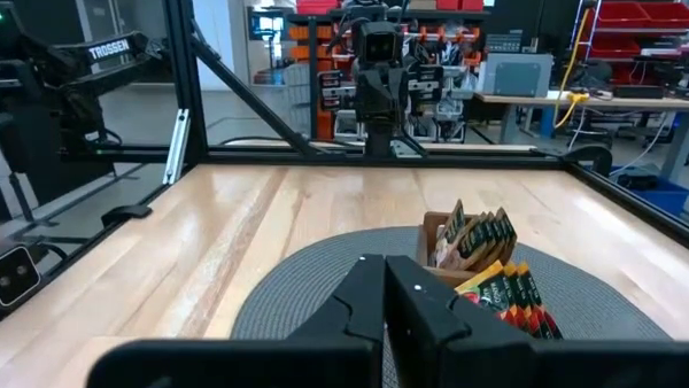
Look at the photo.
Q: whats closer to the camera the point at x=449, y=21 or the point at x=218, y=204
A: The point at x=218, y=204.
Q: which of the point at x=206, y=282 and the point at x=277, y=229 does the camera see from farther away
A: The point at x=277, y=229.
Q: Which is at a greater distance from the camera, the point at x=8, y=189 or the point at x=394, y=74?
A: The point at x=8, y=189.
Q: Guess how far the point at x=134, y=176 is from the lens. Answer in cm.
A: 317.0cm.
Q: what's the real distance the point at x=277, y=229 to the point at x=394, y=74
Answer in cm.
A: 27.3cm.
Q: distance from the point at x=218, y=204 to the point at x=449, y=21 in cm?
A: 202.0cm.
